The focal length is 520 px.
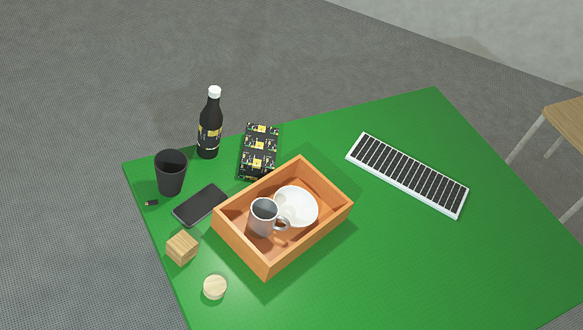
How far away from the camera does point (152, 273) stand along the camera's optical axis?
1966 millimetres

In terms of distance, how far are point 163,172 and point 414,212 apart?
2.270 feet

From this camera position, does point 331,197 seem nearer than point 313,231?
No

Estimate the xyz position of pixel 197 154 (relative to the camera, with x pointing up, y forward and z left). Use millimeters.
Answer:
(29, 1430, 257)

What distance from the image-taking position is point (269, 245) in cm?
128.8

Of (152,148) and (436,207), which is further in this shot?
(152,148)

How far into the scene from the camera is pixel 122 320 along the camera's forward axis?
183.1cm

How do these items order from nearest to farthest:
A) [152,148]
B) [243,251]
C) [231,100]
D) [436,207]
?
[243,251] → [436,207] → [152,148] → [231,100]

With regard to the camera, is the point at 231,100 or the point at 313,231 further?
the point at 231,100

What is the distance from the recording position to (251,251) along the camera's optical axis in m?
1.20

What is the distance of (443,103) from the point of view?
1797 mm

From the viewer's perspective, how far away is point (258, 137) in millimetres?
1435

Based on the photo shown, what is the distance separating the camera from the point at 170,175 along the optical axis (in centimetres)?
123.9

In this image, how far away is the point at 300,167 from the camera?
141.7cm

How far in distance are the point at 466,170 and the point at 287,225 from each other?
0.66 metres

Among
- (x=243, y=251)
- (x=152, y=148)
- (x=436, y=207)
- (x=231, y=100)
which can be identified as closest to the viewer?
(x=243, y=251)

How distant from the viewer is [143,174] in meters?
1.35

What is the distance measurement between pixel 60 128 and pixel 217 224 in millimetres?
1390

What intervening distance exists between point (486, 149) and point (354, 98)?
1242 mm

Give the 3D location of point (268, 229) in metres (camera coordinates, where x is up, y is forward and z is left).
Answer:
(-0.156, 1.269, 0.056)

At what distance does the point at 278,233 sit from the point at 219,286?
0.22 meters

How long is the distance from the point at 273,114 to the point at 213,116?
4.417ft

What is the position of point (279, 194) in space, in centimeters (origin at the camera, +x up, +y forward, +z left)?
(-7.7, 135.2, 3.1)
